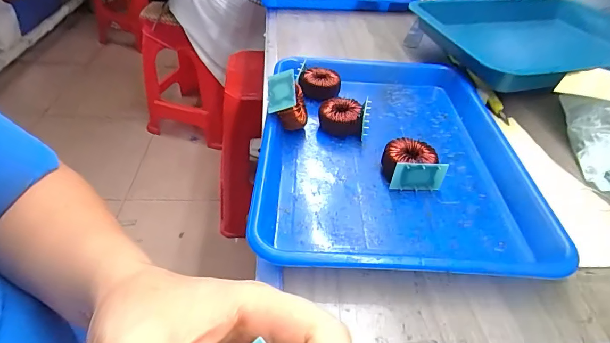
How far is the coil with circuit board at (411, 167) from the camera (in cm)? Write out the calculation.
Endpoints: (381, 165), (448, 165)
Physical span ≈ 6.5 cm
Span in pixels = 448 - 381 = 67 px
Focal length ≈ 370 px
Depth = focal length · physical span / span in pixels = 370 · 6.5 / 67 = 35.9 cm
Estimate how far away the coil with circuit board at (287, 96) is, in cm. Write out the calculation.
Endpoints: (279, 72), (291, 130)
Physical span ≈ 6.4 cm
Span in pixels = √((291 - 279)² + (130 - 72)²) = 59 px
Depth = focal length · physical span / span in pixels = 370 · 6.4 / 59 = 40.1 cm
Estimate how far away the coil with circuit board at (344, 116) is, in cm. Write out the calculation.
Endpoints: (318, 114), (369, 114)
Physical span ≈ 5.7 cm
Span in pixels = 369 - 318 = 51 px
Depth = focal length · physical span / span in pixels = 370 · 5.7 / 51 = 41.4 cm
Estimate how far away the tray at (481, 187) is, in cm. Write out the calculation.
Endpoints: (246, 239), (571, 239)
Physical span ≈ 34.2 cm
Span in pixels = 571 - 246 = 325 px
Depth = focal length · physical span / span in pixels = 370 · 34.2 / 325 = 38.9 cm
